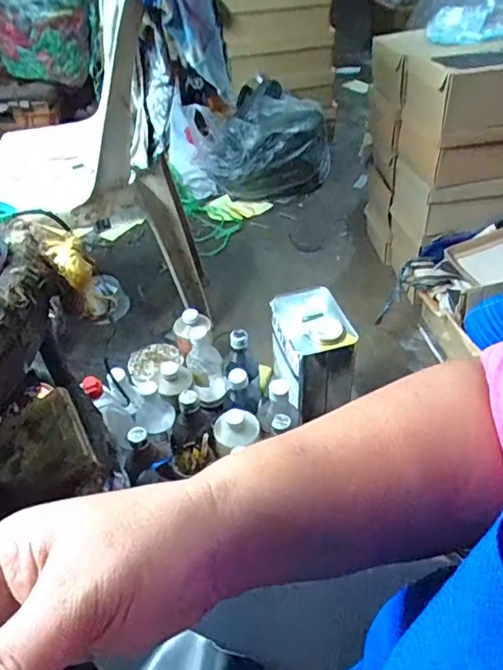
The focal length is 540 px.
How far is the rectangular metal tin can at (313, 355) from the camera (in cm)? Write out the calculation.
Opposite edges: (308, 289), (318, 417)
Actual size: about 22.8 cm
Size in pixels = sqrt((318 - 308)^2 + (417 - 289)^2) = 128 px
Depth = focal length * actual size / size in pixels = 540 * 22.8 / 128 = 96.2 cm
